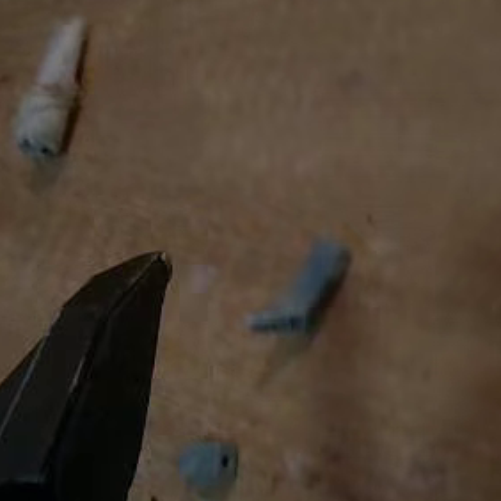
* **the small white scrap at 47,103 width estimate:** 1.8 centimeters
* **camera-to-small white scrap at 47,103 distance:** 30.8 centimeters
